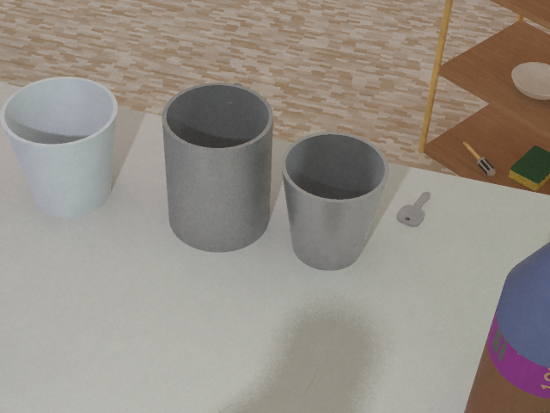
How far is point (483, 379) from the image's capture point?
1.657ft

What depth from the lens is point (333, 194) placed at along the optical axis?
2.230ft

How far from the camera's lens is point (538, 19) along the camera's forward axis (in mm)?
1523

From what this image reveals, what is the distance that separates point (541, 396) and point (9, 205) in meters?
0.429

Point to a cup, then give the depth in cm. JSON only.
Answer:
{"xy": [333, 176], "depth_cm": 67.1}

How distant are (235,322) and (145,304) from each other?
6.5 cm

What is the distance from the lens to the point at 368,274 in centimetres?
65.9

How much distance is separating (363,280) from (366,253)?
1.08 inches

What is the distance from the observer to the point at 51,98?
0.692 meters

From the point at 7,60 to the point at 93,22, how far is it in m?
0.247

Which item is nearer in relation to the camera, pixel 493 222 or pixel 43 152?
pixel 43 152

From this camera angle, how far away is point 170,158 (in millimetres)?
630

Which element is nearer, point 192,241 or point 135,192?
point 192,241

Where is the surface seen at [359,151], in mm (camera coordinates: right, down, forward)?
(62, -40, 651)

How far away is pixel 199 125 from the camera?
67.8 centimetres

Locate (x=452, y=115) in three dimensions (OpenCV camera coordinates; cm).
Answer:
(39.7, -20.3, 199.5)

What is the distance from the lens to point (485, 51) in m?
1.803

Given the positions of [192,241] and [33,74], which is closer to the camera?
[192,241]
